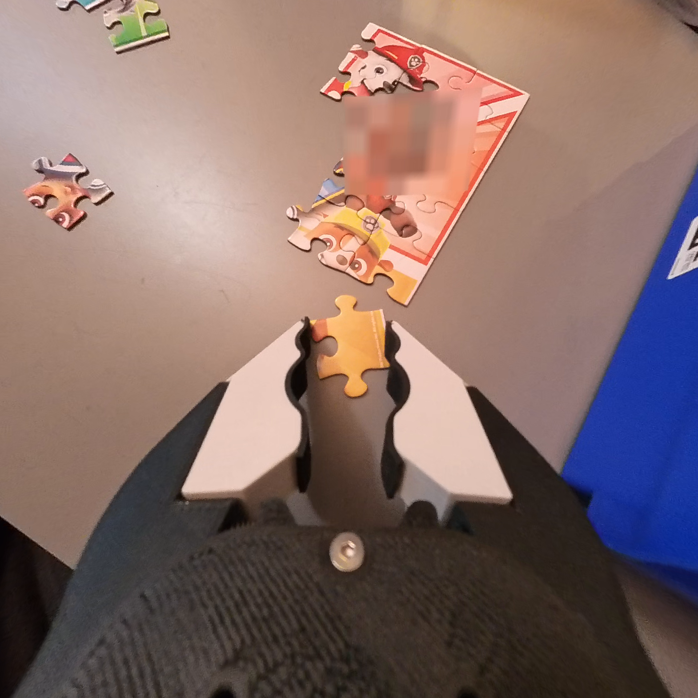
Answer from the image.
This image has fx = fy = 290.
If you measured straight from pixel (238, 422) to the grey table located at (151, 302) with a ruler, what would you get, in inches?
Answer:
~4.7 in
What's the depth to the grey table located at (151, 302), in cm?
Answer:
~15.8 cm
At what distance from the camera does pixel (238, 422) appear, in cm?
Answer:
~7.9 cm
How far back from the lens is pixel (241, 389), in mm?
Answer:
~90 mm
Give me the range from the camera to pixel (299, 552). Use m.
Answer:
~0.049 m
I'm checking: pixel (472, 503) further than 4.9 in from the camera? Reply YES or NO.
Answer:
NO
